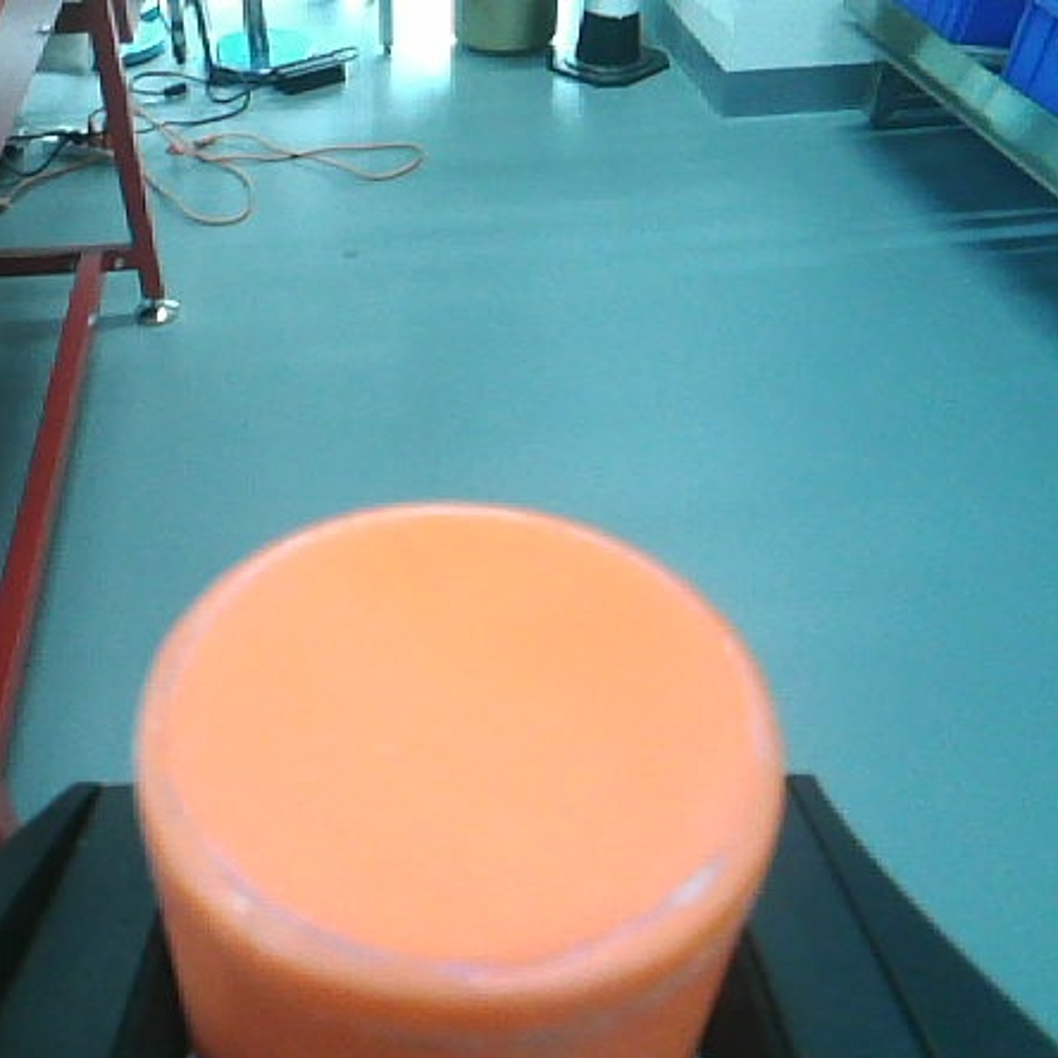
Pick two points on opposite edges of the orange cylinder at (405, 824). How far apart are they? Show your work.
Actual span: about 4.4 cm
Edge pixels: (144, 824), (778, 824)
Span in the image = 778 - 144 = 634 px
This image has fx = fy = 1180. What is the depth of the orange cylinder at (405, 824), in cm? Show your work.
Depth = focal length * actual span / span in the image = 1180 * 4.4 / 634 = 8.2 cm
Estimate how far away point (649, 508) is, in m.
1.723
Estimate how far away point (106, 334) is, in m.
2.105
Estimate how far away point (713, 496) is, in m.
1.739
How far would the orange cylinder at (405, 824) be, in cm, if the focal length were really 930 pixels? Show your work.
Depth = focal length * actual span / span in the image = 930 * 4.4 / 634 = 6.5 cm
